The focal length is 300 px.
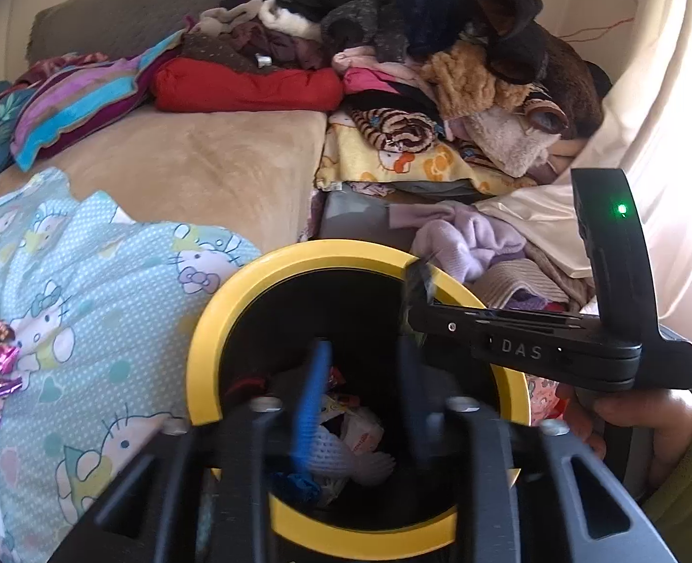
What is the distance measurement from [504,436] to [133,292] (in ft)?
0.927

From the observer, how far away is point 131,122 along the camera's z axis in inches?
20.30

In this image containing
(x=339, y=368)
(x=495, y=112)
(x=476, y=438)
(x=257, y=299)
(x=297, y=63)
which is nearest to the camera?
(x=476, y=438)

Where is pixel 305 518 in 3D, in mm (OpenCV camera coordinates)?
(-24, 128, 127)

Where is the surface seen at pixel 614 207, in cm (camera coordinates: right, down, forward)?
(11.7, -3.2, 9.1)

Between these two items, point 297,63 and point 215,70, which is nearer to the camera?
point 215,70

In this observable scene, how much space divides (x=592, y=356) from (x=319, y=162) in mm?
791

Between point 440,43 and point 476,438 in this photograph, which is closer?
point 476,438

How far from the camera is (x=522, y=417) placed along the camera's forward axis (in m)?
0.199

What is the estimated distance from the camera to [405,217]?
757mm

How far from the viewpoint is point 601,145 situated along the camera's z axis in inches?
22.72

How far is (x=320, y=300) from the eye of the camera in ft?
0.991

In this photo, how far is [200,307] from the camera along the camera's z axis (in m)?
0.246

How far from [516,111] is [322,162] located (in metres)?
0.538

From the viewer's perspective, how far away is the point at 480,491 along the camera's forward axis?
47 mm

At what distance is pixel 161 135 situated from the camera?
478 millimetres

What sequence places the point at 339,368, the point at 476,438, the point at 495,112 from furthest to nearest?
the point at 495,112 → the point at 339,368 → the point at 476,438

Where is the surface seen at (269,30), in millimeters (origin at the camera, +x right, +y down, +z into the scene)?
(-219, -682, 602)

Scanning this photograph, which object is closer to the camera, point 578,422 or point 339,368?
point 578,422

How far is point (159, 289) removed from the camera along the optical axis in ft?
0.769

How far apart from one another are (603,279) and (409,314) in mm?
122

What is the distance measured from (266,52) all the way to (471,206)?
2.308 feet

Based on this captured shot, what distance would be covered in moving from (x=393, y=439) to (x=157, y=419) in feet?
0.997
